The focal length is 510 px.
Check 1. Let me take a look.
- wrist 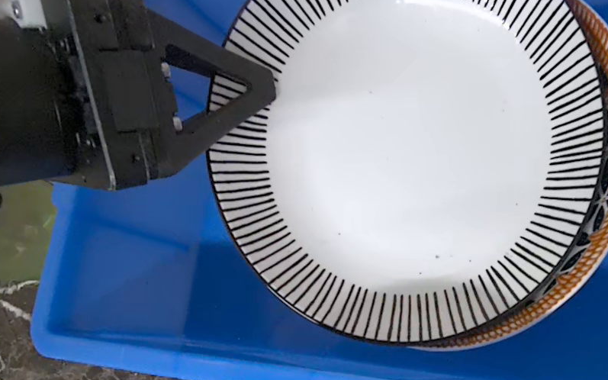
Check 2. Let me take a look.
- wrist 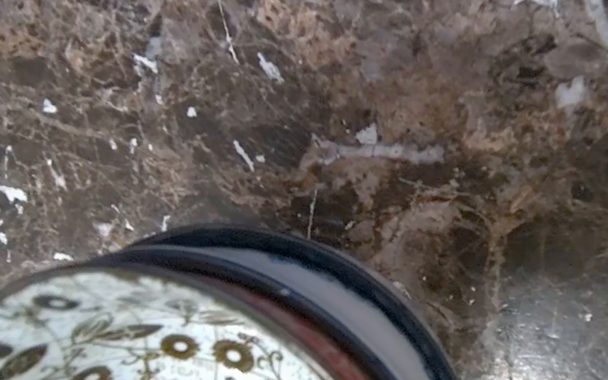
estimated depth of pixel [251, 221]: 7.2 inches
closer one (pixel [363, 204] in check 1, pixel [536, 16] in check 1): Pixel [536, 16] in check 1
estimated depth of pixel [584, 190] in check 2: 5.4 inches
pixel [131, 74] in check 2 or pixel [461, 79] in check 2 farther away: Pixel [131, 74] in check 2
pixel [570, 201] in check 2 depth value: 5.5 inches
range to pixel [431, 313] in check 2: 6.3 inches
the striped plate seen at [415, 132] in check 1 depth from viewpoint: 11.0 inches
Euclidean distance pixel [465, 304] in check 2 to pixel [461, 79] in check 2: 2.6 inches
